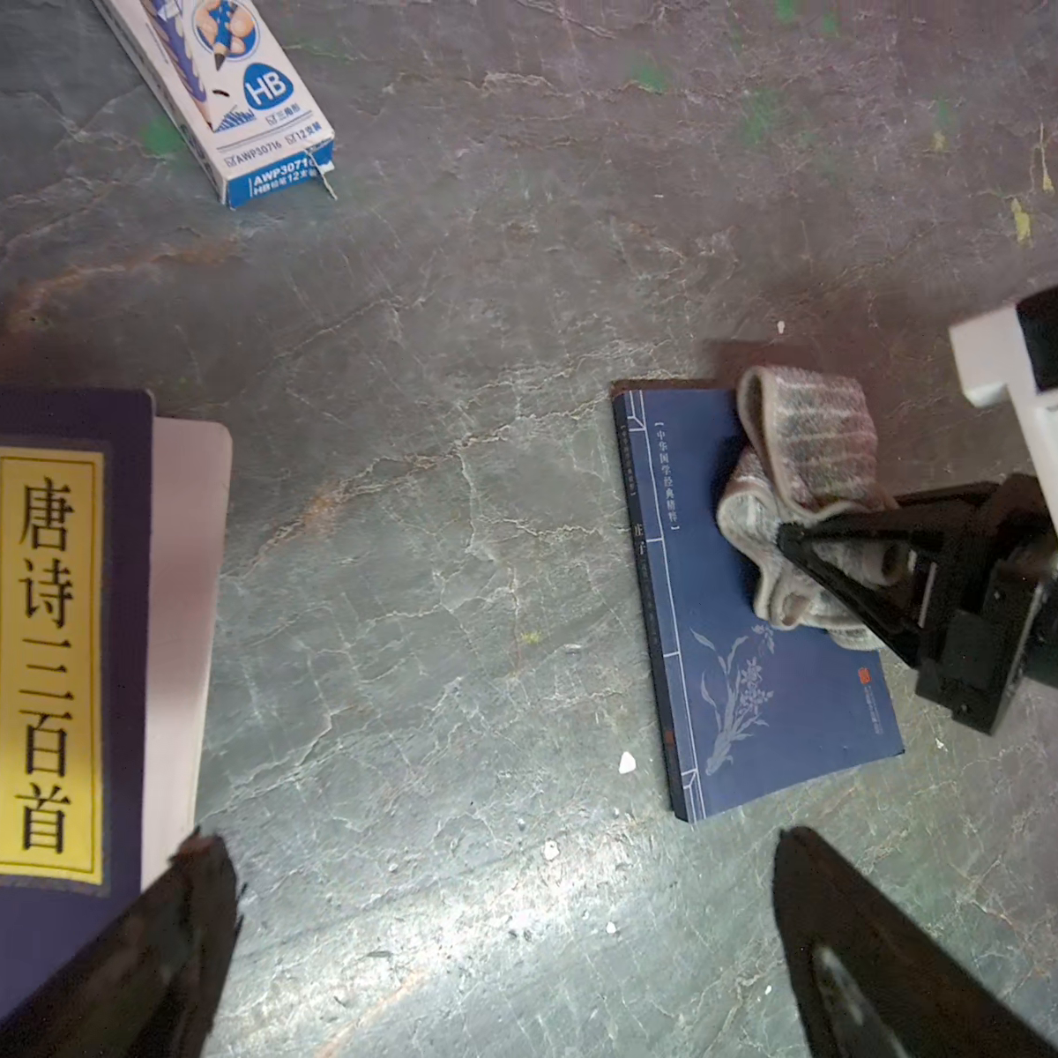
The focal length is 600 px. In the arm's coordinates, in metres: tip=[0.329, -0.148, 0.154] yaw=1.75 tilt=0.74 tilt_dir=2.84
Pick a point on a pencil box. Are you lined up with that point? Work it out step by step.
Pencil box: at (242, 100)
Spot straight below the gripper: (358, 729)
Error right in the picture ~ -0.055 m
Error up in the picture ~ 0.218 m
Picture right, in the arm's axes = (cos(yaw), sin(yaw)) = (cos(1.75), sin(1.75)) = (-0.178, 0.984)
Picture up, in the arm's axes = (-sin(yaw), cos(yaw)) = (-0.984, -0.178)
Move = error right * picture right + error up * picture up = -0.055 * (-0.178, 0.984) + 0.218 * (-0.984, -0.178) = (-0.205, -0.093) m
Goal = tip + move = (0.329, -0.148) + (-0.205, -0.093) = (0.124, -0.241) m
Length of the move = sqrt((-0.205)**2 + (-0.093)**2) = 0.225 m
Lined up (within 0.02 m)? 0.225 >= 0.02, so no
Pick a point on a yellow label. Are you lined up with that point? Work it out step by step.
Yellow label: at (42, 664)
Spot straight below the gripper: (358, 729)
Error right in the picture ~ -0.083 m
Error up in the picture ~ 0.027 m
Picture right, in the arm's axes = (cos(yaw), sin(yaw)) = (cos(1.75), sin(1.75)) = (-0.178, 0.984)
Picture up, in the arm's axes = (-sin(yaw), cos(yaw)) = (-0.984, -0.178)
Move = error right * picture right + error up * picture up = -0.083 * (-0.178, 0.984) + 0.027 * (-0.984, -0.178) = (-0.012, -0.086) m
Goal = tip + move = (0.329, -0.148) + (-0.012, -0.086) = (0.317, -0.234) m
Length of the move = sqrt((-0.012)**2 + (-0.086)**2) = 0.087 m
Lined up (within 0.02 m)? 0.087 >= 0.02, so no
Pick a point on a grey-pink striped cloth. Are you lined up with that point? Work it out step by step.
Grey-pink striped cloth: at (807, 449)
Spot straight below the gripper: (358, 729)
Error right in the picture ~ 0.196 m
Error up in the picture ~ 0.113 m
Picture right, in the arm's axes = (cos(yaw), sin(yaw)) = (cos(1.75), sin(1.75)) = (-0.178, 0.984)
Picture up, in the arm's axes = (-sin(yaw), cos(yaw)) = (-0.984, -0.178)
Move = error right * picture right + error up * picture up = 0.196 * (-0.178, 0.984) + 0.113 * (-0.984, -0.178) = (-0.146, 0.173) m
Goal = tip + move = (0.329, -0.148) + (-0.146, 0.173) = (0.183, 0.025) m
Length of the move = sqrt((-0.146)**2 + 0.173**2) = 0.226 m
Lined up (within 0.02 m)? 0.226 >= 0.02, so no
